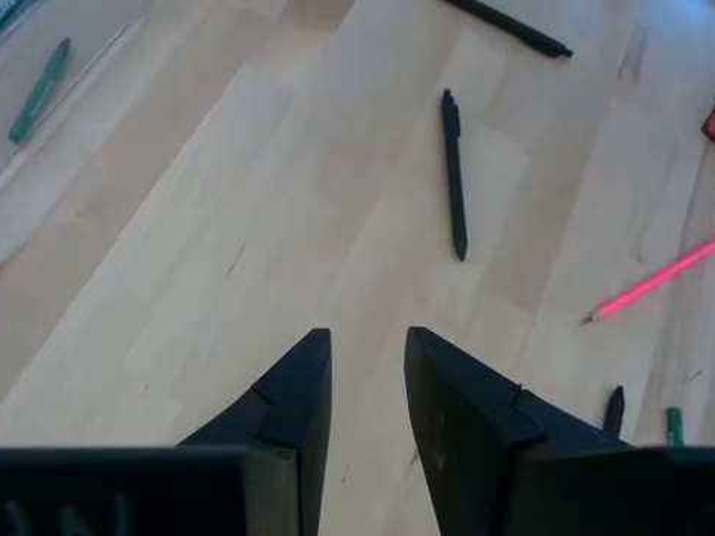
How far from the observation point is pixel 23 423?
264mm

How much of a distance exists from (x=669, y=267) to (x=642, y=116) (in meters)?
0.141

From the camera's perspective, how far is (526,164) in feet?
1.313

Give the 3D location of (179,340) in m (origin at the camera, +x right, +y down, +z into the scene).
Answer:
(-0.114, 0.046, 0.299)

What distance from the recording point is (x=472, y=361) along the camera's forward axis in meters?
0.087

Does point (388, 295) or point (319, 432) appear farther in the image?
point (388, 295)

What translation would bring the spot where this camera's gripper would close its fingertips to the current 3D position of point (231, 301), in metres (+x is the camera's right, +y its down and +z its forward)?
(-0.085, 0.002, 0.204)

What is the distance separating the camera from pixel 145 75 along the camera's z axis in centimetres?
34.8

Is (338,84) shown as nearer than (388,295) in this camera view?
No

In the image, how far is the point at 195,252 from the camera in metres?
0.317

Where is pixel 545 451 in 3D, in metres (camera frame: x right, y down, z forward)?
(0.022, 0.022, 0.058)

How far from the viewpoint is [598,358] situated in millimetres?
362

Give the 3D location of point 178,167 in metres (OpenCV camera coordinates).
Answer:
(-0.127, -0.071, 0.332)

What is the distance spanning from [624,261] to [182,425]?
1.143ft

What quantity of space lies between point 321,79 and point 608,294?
27.7 centimetres

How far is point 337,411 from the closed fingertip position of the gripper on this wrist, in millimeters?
212

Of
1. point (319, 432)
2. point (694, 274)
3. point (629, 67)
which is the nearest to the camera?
point (319, 432)

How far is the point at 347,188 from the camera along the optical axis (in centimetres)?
35.7

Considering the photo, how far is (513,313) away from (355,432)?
0.144m

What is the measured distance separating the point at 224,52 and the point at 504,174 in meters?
0.239

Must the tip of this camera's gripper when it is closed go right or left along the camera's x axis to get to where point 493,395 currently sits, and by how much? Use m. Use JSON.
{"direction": "right", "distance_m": 0.019}

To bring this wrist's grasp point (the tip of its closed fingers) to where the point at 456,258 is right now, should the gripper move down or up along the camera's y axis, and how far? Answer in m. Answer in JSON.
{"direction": "up", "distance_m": 0.027}

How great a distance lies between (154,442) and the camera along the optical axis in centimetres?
27.8

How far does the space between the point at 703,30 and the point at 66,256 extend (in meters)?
0.605

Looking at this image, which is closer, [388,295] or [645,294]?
[388,295]

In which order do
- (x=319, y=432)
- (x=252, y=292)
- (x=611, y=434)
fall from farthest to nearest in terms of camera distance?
(x=611, y=434) → (x=252, y=292) → (x=319, y=432)

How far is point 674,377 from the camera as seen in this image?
37.2cm
